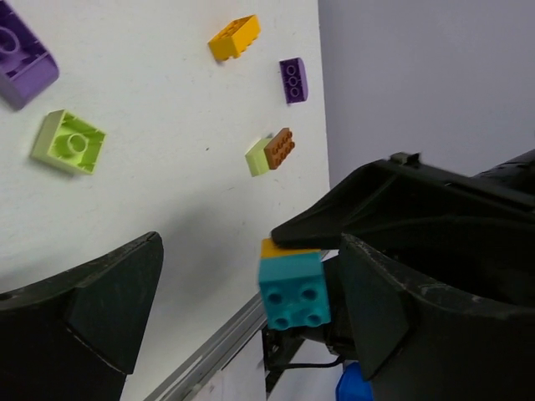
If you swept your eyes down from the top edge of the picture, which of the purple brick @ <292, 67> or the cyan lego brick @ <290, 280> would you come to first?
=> the purple brick
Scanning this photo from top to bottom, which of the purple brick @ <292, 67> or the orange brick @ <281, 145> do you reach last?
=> the orange brick
